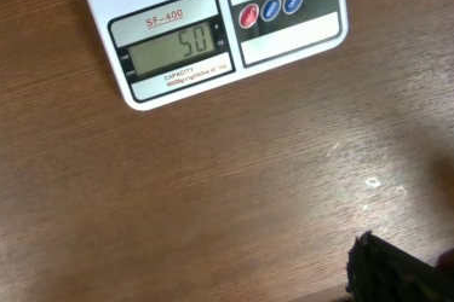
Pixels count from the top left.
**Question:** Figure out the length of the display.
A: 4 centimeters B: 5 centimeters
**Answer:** B

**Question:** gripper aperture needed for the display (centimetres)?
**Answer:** 2 centimeters.

